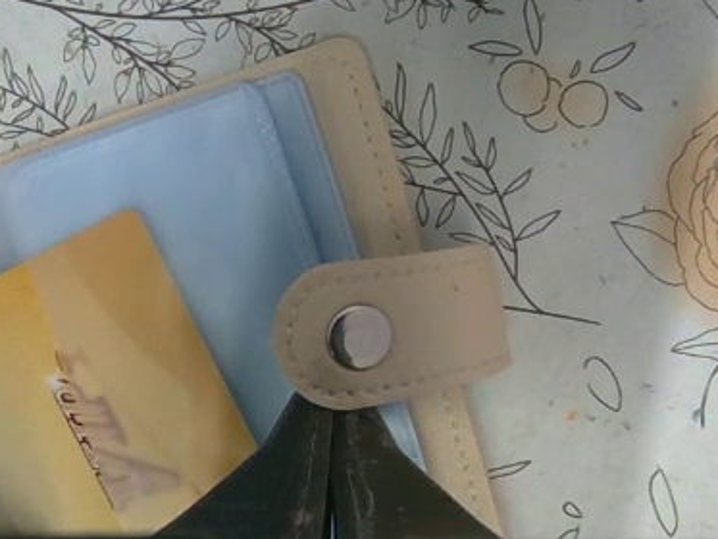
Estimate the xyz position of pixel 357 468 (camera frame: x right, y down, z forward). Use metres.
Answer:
(0.000, 0.024, 0.099)

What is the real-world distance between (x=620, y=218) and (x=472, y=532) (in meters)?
0.083

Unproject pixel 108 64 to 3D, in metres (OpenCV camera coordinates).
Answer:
(-0.048, -0.039, 0.158)

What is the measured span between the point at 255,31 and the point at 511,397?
0.082m

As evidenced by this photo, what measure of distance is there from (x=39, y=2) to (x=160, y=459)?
9.0 centimetres

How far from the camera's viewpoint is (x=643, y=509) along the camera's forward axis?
0.152 metres

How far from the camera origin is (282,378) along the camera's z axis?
5.98 inches

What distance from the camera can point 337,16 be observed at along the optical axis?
15.0 centimetres

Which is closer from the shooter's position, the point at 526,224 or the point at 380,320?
the point at 380,320

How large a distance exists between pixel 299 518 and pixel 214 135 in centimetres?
8.4

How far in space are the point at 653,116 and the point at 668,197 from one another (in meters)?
0.014

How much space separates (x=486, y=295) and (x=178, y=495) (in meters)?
0.070

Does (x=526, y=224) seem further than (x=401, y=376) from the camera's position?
Yes

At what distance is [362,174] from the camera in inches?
5.96

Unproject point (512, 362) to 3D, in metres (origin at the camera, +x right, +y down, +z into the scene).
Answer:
(0.028, 0.017, 0.153)

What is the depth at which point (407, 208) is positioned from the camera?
152 millimetres

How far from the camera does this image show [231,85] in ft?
0.501

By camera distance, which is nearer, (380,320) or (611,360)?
(380,320)

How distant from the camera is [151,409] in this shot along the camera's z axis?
0.154 metres

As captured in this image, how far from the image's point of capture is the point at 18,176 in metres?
0.156

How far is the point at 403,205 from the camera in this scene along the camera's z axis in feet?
0.497
